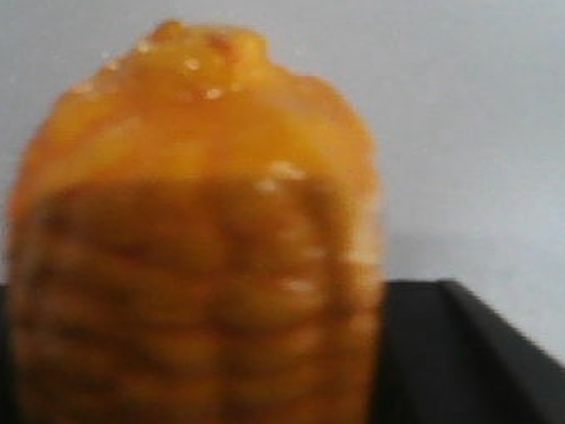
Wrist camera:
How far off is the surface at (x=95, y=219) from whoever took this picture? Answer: It's about 8.3 centimetres away.
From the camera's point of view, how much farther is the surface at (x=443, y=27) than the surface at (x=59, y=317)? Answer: Around 2.8 centimetres, I think.
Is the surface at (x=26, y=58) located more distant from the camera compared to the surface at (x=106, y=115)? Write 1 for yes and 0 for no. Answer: 1
